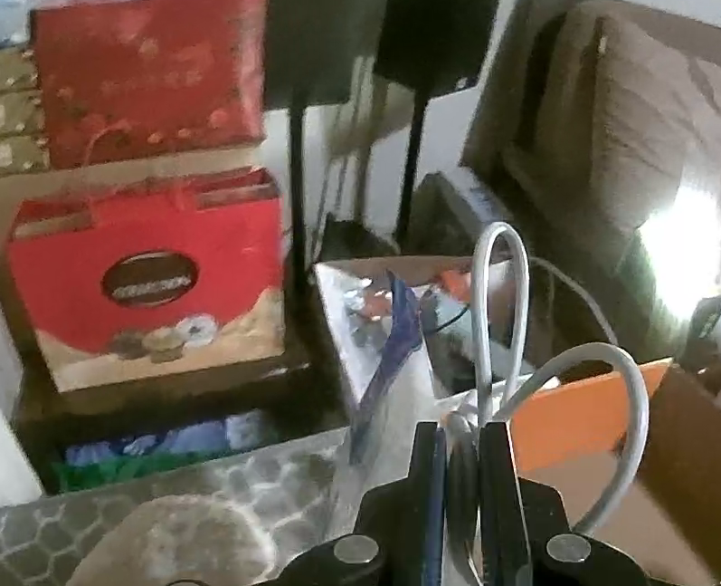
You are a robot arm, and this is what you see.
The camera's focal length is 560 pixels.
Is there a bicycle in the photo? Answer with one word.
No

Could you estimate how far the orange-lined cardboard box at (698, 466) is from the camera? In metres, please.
0.370 metres

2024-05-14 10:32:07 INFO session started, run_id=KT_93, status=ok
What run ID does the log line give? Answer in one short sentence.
The run ID is KT_93.

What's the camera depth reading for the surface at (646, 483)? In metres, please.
0.398 metres

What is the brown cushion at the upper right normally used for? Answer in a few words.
Leaning or resting on

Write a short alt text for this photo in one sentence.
A black gripper holds a looped pale cable in a cluttered room with red packages and open boxes.

